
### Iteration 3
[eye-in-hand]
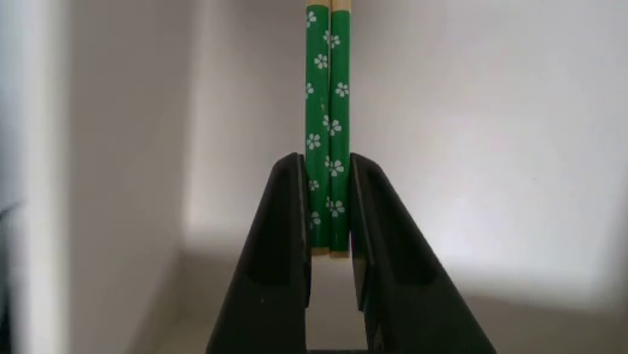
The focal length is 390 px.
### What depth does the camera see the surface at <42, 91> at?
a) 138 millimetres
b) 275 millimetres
a) 138 millimetres

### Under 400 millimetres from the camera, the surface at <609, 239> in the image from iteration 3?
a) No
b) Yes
b) Yes

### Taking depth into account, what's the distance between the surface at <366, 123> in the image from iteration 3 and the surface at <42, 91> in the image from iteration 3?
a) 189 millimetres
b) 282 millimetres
a) 189 millimetres


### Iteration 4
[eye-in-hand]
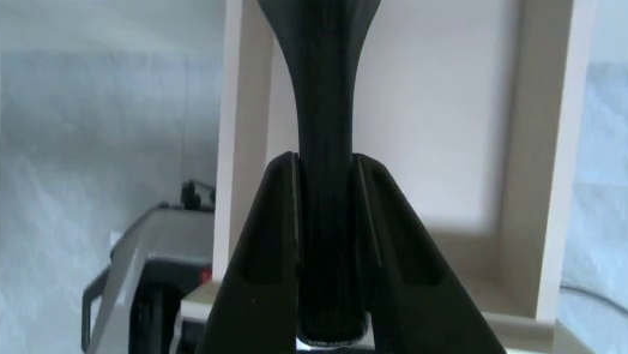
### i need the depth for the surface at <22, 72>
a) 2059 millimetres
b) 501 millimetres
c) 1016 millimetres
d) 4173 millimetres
c) 1016 millimetres

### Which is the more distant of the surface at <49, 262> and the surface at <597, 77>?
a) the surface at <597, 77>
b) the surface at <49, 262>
b) the surface at <49, 262>

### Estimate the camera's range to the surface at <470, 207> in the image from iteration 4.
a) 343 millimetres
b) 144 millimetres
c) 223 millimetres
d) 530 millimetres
d) 530 millimetres

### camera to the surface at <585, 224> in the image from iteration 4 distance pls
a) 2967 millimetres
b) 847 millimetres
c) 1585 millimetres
b) 847 millimetres

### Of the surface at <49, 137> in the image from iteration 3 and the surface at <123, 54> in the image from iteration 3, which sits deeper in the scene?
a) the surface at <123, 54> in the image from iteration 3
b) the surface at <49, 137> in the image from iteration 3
a) the surface at <123, 54> in the image from iteration 3

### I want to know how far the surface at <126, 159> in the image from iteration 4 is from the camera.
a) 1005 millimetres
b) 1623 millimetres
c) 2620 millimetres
a) 1005 millimetres

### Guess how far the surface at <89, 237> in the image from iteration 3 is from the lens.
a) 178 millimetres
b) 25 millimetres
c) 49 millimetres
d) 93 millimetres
a) 178 millimetres

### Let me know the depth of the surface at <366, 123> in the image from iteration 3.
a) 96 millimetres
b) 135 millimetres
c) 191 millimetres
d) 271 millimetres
d) 271 millimetres

